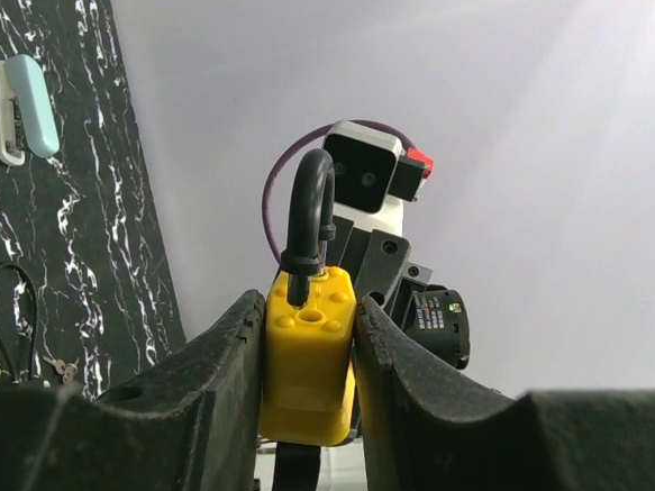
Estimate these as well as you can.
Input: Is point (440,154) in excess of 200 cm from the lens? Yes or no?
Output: No.
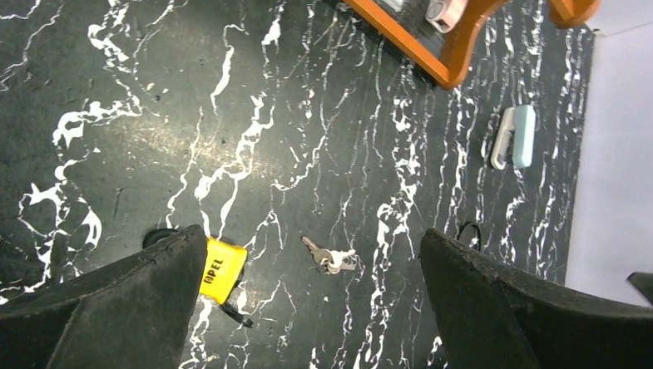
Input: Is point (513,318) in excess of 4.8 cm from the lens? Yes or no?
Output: Yes.
